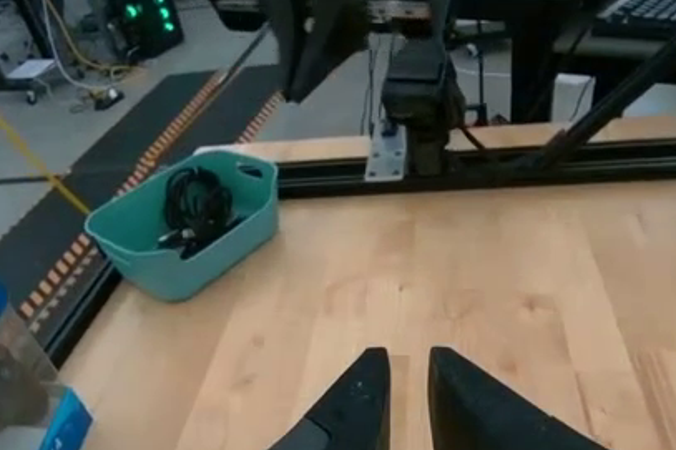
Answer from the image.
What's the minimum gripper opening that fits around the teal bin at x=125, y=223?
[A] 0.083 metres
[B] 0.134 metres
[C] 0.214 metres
C
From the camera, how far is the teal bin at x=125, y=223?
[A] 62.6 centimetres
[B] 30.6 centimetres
A
